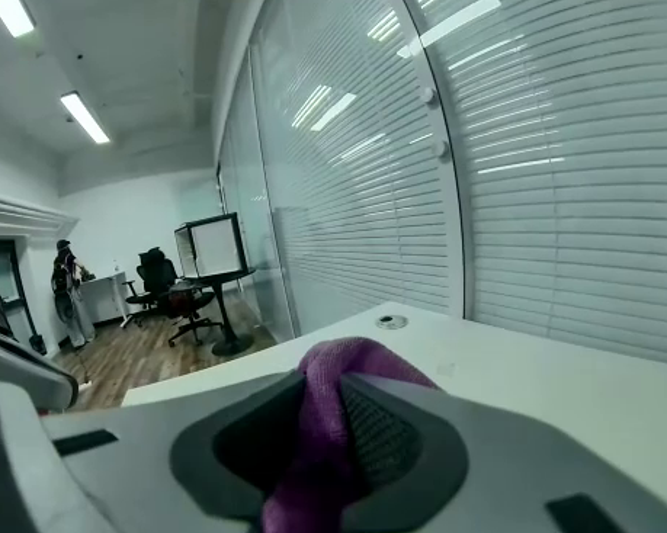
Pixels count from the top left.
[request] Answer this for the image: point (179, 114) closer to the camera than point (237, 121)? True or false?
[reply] false
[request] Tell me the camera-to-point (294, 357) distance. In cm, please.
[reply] 36
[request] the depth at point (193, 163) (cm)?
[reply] 345
